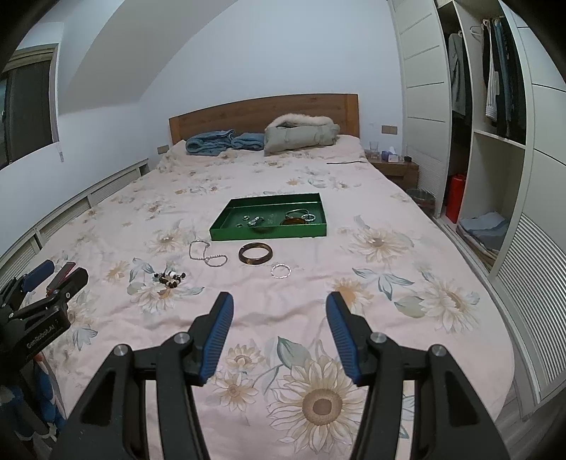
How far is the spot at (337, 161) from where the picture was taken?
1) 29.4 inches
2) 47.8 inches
2) 47.8 inches
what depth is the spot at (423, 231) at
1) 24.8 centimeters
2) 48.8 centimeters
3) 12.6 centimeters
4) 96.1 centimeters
2) 48.8 centimeters
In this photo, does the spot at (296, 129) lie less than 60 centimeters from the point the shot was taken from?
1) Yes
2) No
2) No
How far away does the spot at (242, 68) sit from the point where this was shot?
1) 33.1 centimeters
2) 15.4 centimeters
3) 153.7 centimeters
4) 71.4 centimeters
3) 153.7 centimeters
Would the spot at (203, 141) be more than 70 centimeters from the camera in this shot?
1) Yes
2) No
1) Yes
